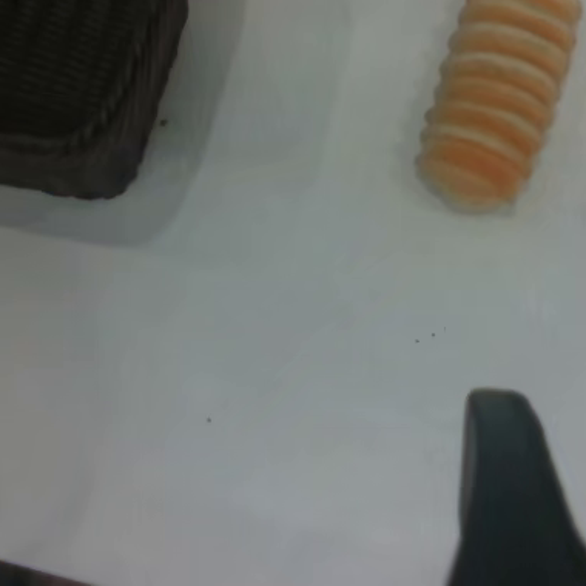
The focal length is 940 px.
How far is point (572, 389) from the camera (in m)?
0.459
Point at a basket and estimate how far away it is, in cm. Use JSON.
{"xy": [22, 17], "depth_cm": 56.6}
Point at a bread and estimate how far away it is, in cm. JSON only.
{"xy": [501, 80], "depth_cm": 48.0}
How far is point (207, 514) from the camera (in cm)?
45.3
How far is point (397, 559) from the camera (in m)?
0.437
